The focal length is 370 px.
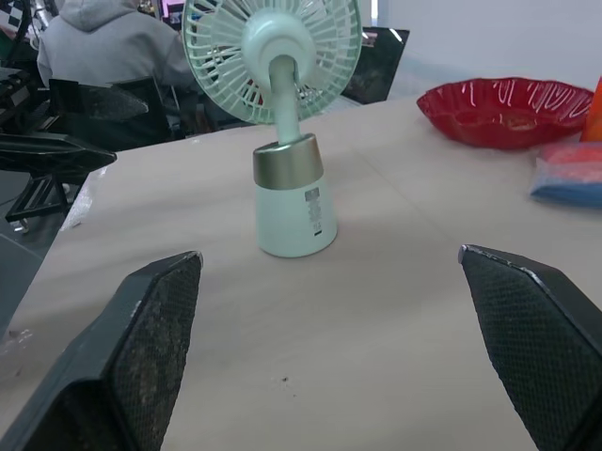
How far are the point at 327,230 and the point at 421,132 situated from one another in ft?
1.011

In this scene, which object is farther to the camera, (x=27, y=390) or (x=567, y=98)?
(x=567, y=98)

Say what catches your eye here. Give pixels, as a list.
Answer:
- person [103,48]

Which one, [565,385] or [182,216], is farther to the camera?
[182,216]

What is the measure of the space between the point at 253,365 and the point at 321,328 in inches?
2.14

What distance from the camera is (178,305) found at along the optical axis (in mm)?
82

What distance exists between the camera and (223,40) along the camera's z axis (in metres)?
0.278

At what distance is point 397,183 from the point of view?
436 mm

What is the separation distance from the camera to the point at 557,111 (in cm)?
52.6

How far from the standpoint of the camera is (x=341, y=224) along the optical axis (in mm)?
376

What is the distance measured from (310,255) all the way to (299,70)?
6.19 inches

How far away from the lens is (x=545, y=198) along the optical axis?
1.234ft

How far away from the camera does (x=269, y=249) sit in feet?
1.135

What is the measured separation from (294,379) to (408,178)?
29.4 cm

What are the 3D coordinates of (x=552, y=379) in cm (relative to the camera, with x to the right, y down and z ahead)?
(4.5, 2.7, 6.5)

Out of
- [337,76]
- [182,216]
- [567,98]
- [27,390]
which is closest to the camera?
[27,390]

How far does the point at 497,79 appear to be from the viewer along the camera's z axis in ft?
1.941

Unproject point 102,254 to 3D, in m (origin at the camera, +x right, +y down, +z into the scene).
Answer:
(-0.205, 0.027, 0.380)
